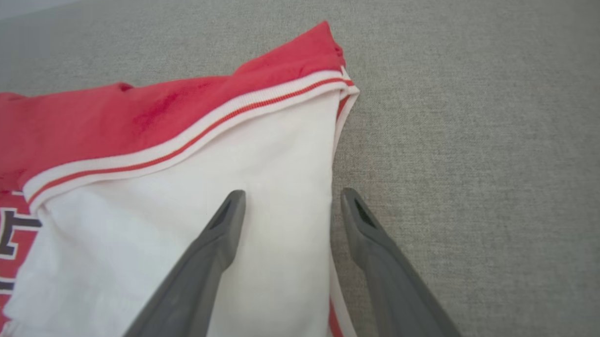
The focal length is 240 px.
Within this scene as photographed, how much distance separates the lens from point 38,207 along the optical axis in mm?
125

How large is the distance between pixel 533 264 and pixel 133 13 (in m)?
0.350

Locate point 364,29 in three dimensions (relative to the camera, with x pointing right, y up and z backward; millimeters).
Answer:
(45, 97, -175)

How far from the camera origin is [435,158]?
0.120m

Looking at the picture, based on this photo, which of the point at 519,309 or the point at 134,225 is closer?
the point at 519,309

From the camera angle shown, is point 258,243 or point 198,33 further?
point 198,33

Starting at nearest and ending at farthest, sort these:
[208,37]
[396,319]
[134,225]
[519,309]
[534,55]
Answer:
[396,319] < [519,309] < [134,225] < [534,55] < [208,37]

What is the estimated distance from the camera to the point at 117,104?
0.152 metres

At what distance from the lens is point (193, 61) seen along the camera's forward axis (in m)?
0.177

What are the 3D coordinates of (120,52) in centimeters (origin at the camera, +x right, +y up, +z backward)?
(-14.5, 9.4, -19.8)

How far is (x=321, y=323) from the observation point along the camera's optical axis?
9.0 cm

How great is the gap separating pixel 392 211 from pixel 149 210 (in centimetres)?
12.1

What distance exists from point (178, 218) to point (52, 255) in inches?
2.68

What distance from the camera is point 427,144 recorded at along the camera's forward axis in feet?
0.407

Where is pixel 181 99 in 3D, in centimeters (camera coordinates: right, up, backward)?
(-7.3, 4.2, -15.1)

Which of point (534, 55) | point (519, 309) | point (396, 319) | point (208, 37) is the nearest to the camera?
point (396, 319)

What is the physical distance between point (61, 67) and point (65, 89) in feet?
0.120

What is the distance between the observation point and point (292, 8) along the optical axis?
200mm

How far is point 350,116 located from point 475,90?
0.073 m

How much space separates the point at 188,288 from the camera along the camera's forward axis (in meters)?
0.063

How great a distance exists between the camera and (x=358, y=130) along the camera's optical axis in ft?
0.434

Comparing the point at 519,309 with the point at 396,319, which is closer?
the point at 396,319

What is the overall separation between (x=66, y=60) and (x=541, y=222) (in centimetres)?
34.5
